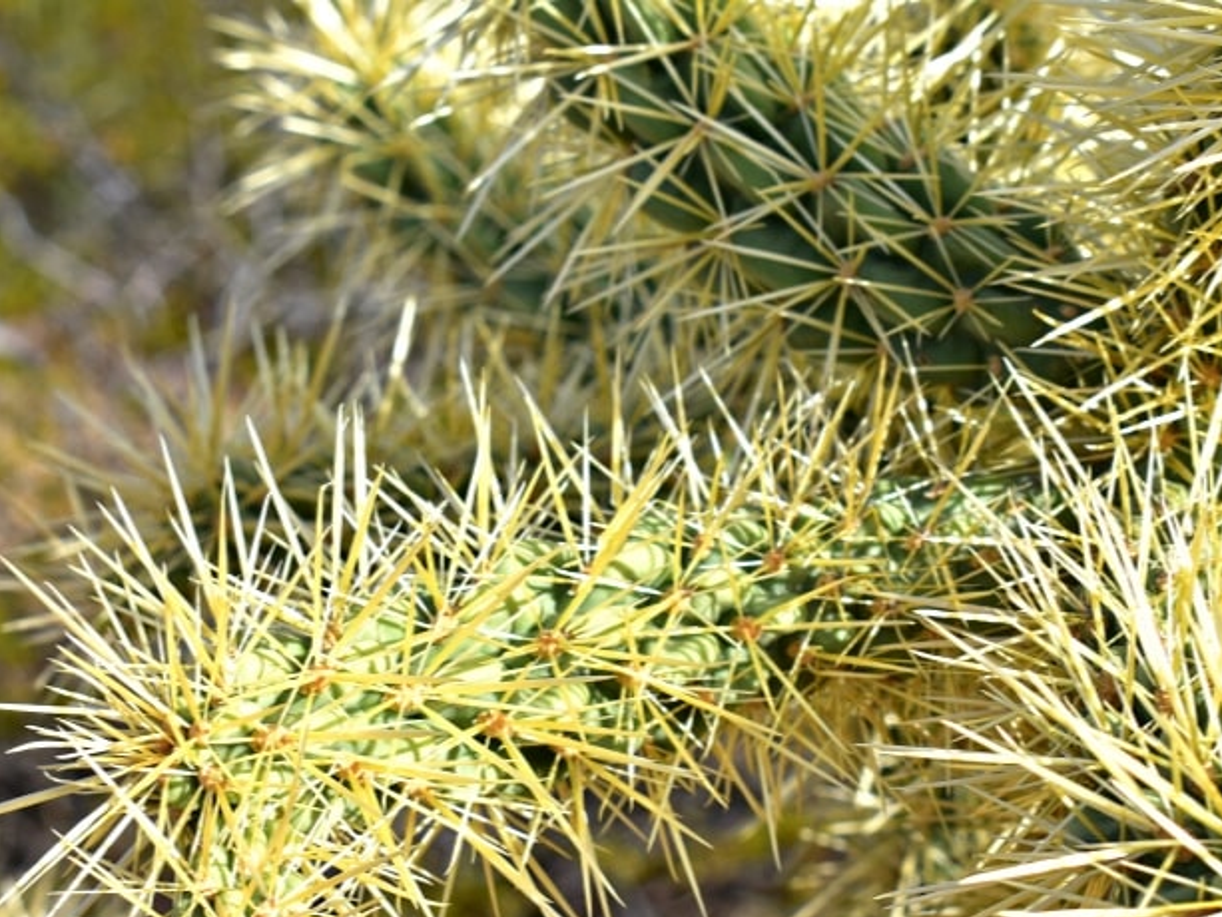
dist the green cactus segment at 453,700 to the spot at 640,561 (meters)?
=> Around 0.039 m.
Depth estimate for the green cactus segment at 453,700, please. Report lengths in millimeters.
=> Around 344 mm.
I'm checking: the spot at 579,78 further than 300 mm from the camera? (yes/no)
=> Yes.
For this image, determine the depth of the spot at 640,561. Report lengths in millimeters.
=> Around 369 mm.
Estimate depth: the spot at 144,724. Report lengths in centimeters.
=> Around 33.0 cm.
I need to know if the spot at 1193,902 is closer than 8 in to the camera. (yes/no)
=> No.
